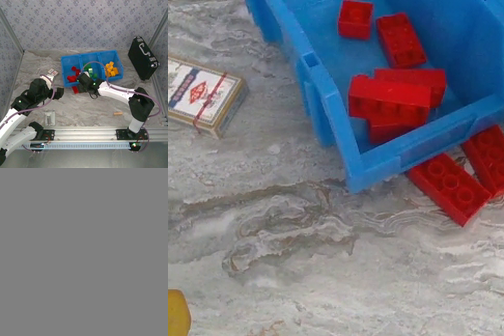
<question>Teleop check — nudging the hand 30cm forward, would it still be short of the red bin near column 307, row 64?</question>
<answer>no</answer>
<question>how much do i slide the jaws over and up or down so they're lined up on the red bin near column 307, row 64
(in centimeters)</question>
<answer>left: 5.4cm / up: 1.1cm</answer>
